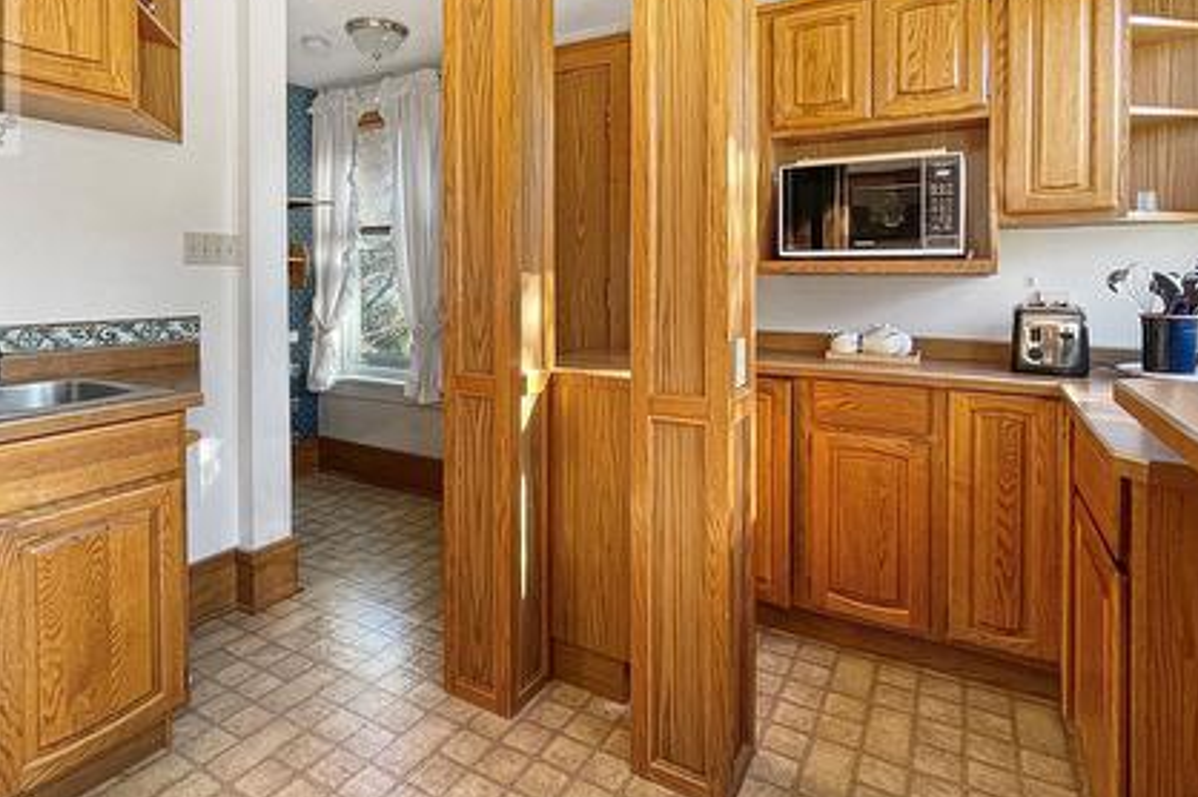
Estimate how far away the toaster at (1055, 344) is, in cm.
269.5
